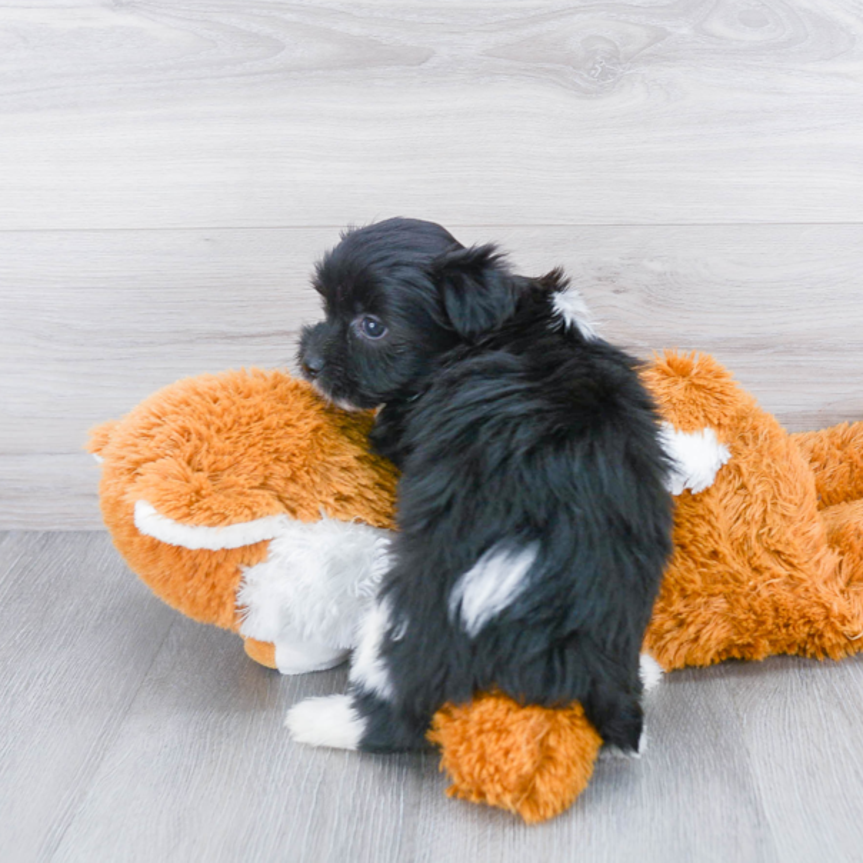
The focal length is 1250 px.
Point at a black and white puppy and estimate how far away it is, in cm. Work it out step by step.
Location: (489, 490)
Endpoints: (442, 229), (527, 700)
Size in pixels = √((527 − 442)² + (700 − 229)²) = 479 px
Actual size ≈ 22.2 cm
Depth = focal length × actual size / size in pixels = 1250 × 22.2 / 479 = 57.9 cm
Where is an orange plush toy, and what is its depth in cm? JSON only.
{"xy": [733, 577], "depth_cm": 66.2}
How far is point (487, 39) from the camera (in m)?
0.731
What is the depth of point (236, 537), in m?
0.619
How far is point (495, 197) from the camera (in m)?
0.755
